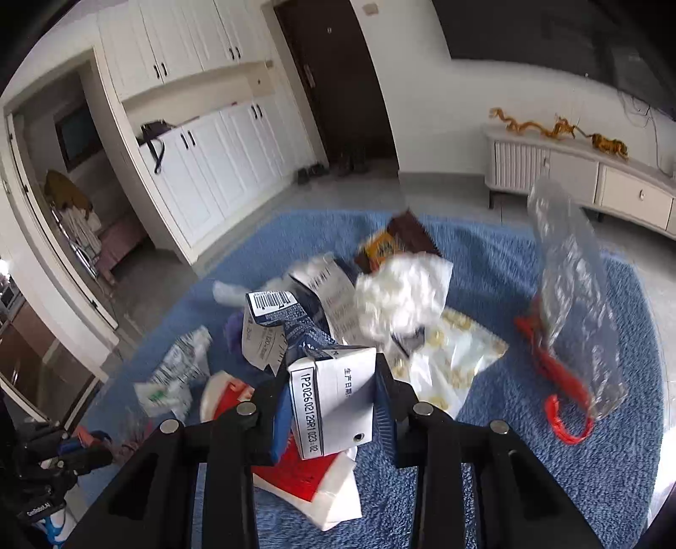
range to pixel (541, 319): 14.7 cm
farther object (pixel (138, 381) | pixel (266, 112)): Pixel (266, 112)
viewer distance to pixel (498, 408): 13.7 cm
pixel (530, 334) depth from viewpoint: 15.3 cm
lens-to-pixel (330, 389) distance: 9.8 cm
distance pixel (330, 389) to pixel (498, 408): 12.5 cm
